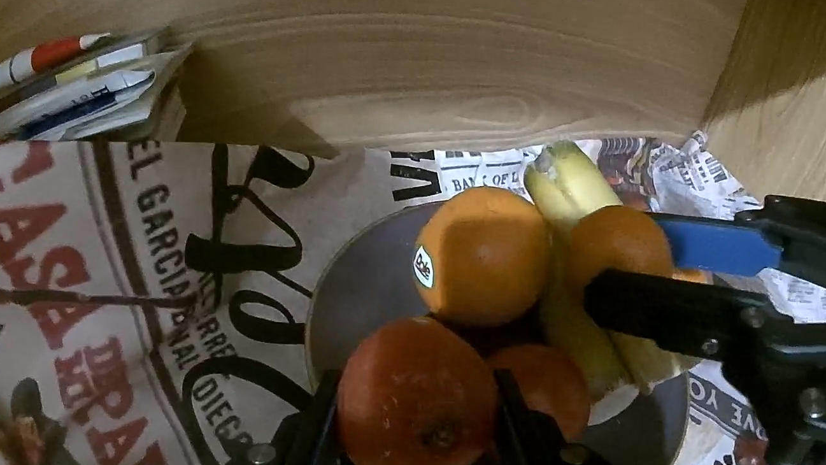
Of the two, the large orange @ (481, 258) and the dark plate @ (363, 290), the farther is the dark plate.
Side to side, the width of the large orange @ (481, 258) is about 2.3 in.
